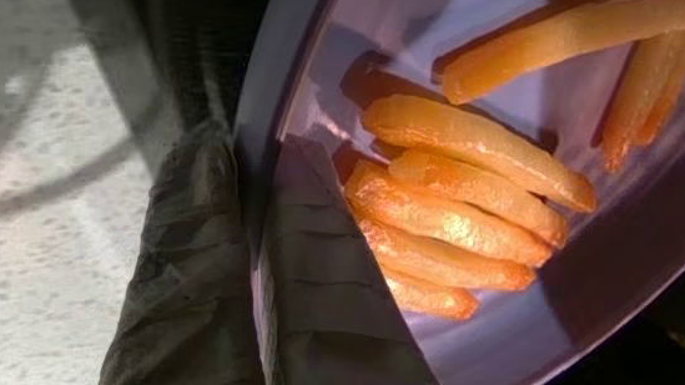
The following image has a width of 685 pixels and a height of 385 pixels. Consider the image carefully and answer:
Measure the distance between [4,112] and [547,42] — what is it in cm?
13.6

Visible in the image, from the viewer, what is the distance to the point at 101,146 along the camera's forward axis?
23.9 cm

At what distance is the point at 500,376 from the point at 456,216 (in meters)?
0.071

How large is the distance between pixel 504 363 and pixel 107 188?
126mm

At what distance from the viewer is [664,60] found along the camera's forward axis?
0.635ft

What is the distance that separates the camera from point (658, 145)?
0.236 m

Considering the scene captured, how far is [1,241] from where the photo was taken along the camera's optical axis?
0.745 ft

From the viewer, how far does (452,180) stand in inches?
6.59

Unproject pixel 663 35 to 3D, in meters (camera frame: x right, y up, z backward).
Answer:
(0.065, 0.033, -0.188)

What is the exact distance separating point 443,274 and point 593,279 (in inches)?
3.13

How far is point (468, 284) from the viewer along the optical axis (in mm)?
188

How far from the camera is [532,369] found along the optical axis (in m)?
0.231

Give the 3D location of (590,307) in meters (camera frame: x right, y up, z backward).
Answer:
(0.067, -0.032, -0.246)

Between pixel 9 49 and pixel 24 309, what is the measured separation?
0.090 m

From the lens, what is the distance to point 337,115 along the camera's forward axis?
0.150m

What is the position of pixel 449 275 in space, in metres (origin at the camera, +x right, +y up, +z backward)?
(0.022, -0.018, -0.183)

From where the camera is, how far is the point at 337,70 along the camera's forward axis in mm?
144
